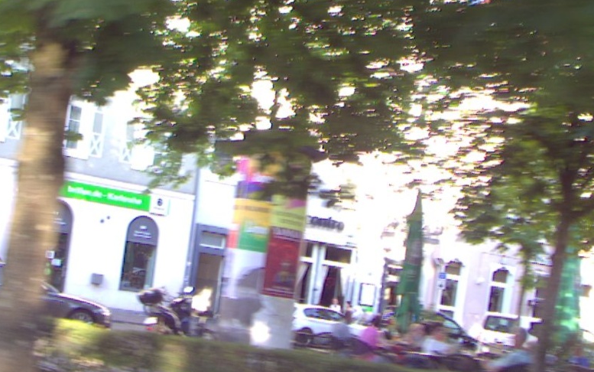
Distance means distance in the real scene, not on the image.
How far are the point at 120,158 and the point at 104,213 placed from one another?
82.1 inches

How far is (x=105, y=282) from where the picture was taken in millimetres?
26952

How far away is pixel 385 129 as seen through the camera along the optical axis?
8.31 meters

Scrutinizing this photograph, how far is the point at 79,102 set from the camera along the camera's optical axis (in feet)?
16.5

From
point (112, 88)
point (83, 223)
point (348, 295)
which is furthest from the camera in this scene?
point (348, 295)

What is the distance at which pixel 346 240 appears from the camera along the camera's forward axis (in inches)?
1277

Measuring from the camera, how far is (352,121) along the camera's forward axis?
8.17 meters

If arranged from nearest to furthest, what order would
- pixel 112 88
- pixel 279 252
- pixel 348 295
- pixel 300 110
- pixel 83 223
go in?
pixel 112 88, pixel 300 110, pixel 279 252, pixel 83 223, pixel 348 295

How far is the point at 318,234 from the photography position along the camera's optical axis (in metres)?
31.7

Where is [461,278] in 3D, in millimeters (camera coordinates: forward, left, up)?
(35853, -7566, -4162)

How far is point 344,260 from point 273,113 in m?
26.0

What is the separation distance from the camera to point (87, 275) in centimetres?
2659

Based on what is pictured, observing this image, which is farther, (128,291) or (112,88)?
(128,291)

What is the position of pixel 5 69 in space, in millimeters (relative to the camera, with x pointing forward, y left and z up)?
(8586, 3347, 1295)

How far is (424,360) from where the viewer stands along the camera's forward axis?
1143 centimetres

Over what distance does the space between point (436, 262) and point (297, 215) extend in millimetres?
22656

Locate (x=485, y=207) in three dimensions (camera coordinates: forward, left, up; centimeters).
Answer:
(1203, -287, -35)

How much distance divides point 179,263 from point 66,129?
2373 centimetres

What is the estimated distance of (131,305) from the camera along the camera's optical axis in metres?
27.4

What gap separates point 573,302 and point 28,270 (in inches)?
631

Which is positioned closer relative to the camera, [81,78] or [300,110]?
[81,78]

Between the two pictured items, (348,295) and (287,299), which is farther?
(348,295)

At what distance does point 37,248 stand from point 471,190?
27.9 feet
